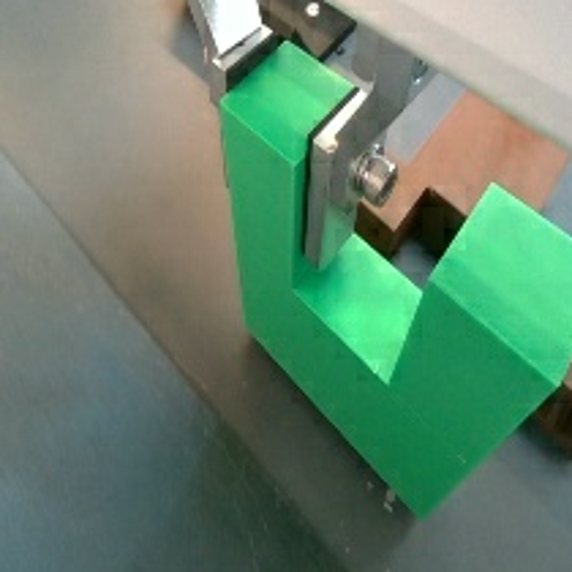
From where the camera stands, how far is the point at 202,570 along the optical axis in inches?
5.12

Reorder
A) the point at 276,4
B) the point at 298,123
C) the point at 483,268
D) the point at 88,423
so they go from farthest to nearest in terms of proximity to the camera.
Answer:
the point at 276,4
the point at 88,423
the point at 298,123
the point at 483,268

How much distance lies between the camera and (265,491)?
0.569 feet

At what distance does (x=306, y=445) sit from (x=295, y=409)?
13mm

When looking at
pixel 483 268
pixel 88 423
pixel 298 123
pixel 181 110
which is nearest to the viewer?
pixel 483 268

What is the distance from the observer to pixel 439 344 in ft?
0.358

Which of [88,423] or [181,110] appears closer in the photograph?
[88,423]

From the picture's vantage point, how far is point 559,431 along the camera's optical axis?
193 millimetres

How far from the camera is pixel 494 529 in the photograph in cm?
18.3

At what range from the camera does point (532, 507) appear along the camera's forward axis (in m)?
0.188

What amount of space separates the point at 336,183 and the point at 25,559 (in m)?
0.110

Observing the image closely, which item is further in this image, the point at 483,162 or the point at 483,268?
the point at 483,162

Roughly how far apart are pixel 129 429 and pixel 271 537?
0.198 ft

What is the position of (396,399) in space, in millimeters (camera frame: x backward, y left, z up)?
(-138, -35, -27)

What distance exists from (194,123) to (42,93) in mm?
107

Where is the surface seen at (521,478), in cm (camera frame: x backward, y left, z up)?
(-19.2, -10.4, -6.4)

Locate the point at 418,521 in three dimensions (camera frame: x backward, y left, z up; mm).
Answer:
(-183, -56, -75)

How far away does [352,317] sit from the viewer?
0.148 m

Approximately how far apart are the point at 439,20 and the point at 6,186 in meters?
0.227

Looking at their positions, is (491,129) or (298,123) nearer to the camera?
(298,123)

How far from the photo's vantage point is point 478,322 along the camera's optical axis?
0.096 metres

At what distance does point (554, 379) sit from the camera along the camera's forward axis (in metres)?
0.089

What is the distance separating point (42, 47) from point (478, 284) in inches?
12.54
